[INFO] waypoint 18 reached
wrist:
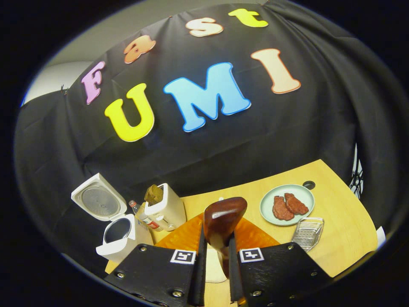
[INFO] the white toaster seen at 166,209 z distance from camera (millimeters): 479
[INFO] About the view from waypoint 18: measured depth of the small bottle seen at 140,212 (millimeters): 491
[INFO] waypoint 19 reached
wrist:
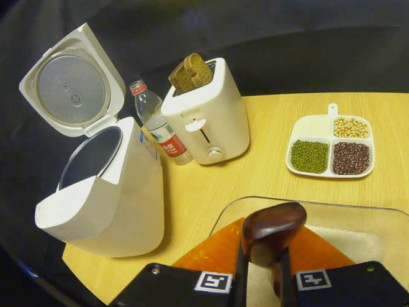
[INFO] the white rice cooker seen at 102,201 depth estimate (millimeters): 227
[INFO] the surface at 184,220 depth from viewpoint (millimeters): 366
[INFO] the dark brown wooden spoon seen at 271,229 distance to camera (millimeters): 83
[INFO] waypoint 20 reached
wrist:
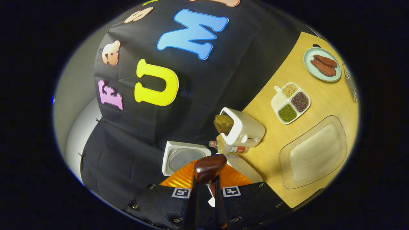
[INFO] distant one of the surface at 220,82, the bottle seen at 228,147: surface at 220,82
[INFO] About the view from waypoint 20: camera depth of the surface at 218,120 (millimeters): 461
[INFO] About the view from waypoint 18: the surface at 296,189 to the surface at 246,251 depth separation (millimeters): 370
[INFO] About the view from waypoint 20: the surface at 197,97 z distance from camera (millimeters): 600
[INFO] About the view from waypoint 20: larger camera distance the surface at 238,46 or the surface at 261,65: surface at 261,65
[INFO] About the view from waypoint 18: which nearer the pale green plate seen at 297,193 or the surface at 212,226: surface at 212,226
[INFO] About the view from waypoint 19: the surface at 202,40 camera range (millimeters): 497
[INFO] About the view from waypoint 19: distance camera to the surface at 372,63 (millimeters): 333
